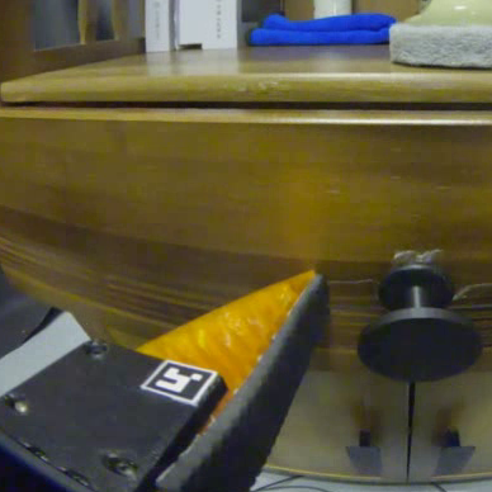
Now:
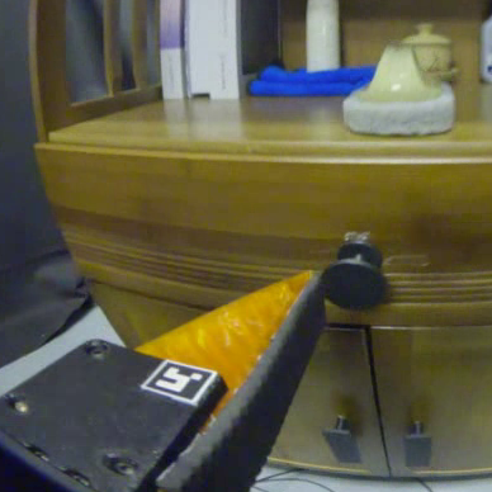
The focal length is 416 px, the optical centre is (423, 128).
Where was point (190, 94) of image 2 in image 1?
[178, 45]
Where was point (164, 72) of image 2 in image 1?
[148, 20]
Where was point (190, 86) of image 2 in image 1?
[179, 36]
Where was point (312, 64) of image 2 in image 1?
[321, 13]
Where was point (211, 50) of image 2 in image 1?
out of view
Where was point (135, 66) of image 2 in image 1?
[115, 14]
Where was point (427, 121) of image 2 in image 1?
out of view
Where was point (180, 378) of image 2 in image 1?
on the gripper
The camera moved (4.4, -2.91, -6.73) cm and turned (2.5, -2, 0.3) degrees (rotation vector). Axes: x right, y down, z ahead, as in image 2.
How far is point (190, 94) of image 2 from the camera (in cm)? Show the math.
Match in image 1: (178, 45)
Lens distortion: too large to triangulate
Depth: about 43.0 cm
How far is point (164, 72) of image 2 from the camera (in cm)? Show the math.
Match in image 1: (148, 20)
Lens distortion: too large to triangulate
Depth: about 41.6 cm
